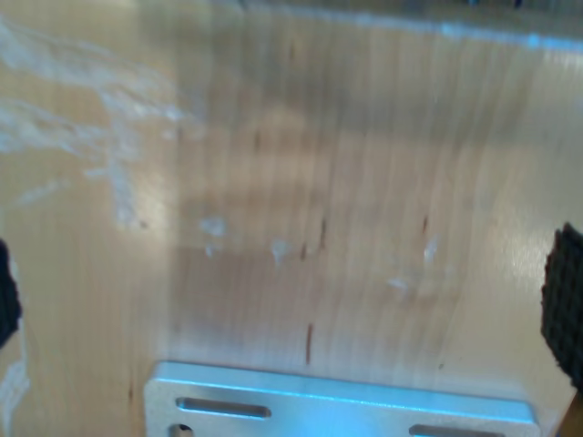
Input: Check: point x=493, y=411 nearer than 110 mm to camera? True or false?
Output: False.
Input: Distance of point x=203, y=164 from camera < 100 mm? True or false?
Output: False.
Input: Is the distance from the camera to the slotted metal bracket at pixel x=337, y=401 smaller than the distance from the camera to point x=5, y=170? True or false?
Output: False.
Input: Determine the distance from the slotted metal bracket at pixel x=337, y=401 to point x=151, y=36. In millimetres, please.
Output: About 127 mm.
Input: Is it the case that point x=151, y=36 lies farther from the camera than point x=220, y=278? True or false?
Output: False.
